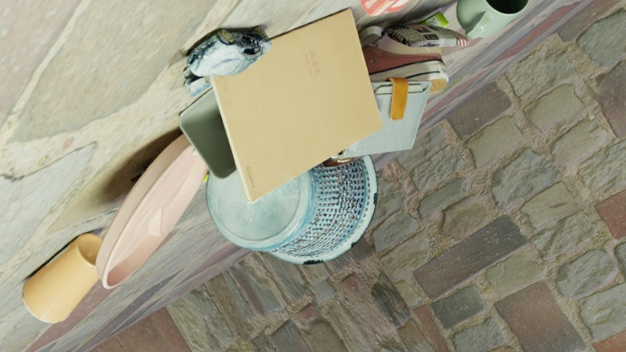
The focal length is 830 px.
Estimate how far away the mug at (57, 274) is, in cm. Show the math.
Edges: (102, 239), (29, 312)
Actual span ≈ 14.5 cm
Span in the image = √((102 − 29)² + (312 − 239)²) = 103 px
Distance = focal length × actual span / span in the image = 830 × 14.5 / 103 = 116.8 cm
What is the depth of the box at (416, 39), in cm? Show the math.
Edges: (376, 40), (469, 41)
Actual span ≈ 13.7 cm
Span in the image = √((469 − 376)² + (41 − 40)²) = 93 px
Distance = focal length × actual span / span in the image = 830 × 13.7 / 93 = 122.3 cm
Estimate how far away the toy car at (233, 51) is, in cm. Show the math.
Edges: (186, 56), (271, 47)
Actual span ≈ 8.1 cm
Span in the image = √((271 − 186)² + (56 − 47)²) = 85 px
Distance = focal length × actual span / span in the image = 830 × 8.1 / 85 = 79.1 cm
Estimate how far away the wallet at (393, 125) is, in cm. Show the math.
Edges: (332, 157), (430, 83)
Actual span ≈ 15.4 cm
Span in the image = √((430 − 332)² + (157 − 83)²) = 123 px
Distance = focal length × actual span / span in the image = 830 × 15.4 / 123 = 103.9 cm
